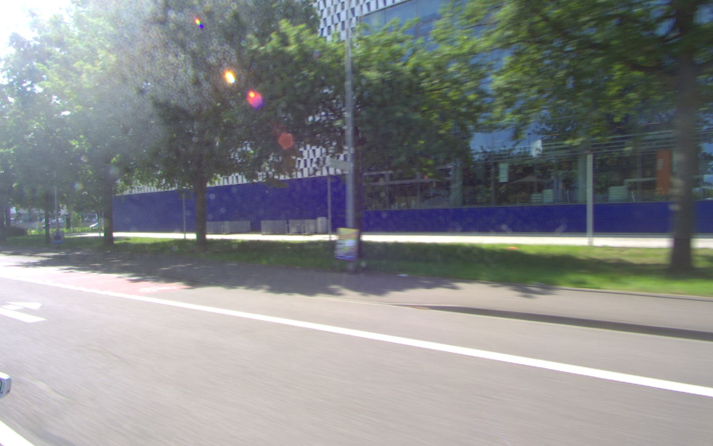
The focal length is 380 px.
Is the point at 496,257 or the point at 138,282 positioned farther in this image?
the point at 496,257

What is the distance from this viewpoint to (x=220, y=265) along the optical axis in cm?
1414

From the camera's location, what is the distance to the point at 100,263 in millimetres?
17282

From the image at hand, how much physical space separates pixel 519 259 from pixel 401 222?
15338 millimetres

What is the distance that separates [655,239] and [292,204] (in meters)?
26.5

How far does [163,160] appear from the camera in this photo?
18.9 m

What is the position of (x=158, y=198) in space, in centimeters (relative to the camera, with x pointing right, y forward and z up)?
(-2432, 4690, 286)

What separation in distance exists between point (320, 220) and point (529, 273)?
885 inches

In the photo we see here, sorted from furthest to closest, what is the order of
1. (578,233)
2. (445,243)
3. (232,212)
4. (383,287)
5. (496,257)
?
(232,212) → (578,233) → (445,243) → (496,257) → (383,287)

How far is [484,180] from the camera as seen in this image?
1430 inches

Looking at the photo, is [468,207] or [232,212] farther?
[232,212]

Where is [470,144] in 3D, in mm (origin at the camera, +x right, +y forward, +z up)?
(4811, 16344, 3178)

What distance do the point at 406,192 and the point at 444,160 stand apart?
33.0 metres

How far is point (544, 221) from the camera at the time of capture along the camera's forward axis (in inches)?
965

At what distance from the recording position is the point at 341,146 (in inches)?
729

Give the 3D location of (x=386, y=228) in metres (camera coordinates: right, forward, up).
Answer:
(2.42, 30.40, -0.43)

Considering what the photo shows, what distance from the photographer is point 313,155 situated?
3405cm

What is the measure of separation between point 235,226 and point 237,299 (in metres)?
32.9

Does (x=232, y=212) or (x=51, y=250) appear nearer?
(x=51, y=250)

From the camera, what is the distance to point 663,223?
70.2 ft

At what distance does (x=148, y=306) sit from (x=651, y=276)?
39.6 ft

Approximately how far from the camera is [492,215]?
26.2 metres

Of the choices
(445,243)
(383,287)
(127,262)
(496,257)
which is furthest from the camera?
(445,243)
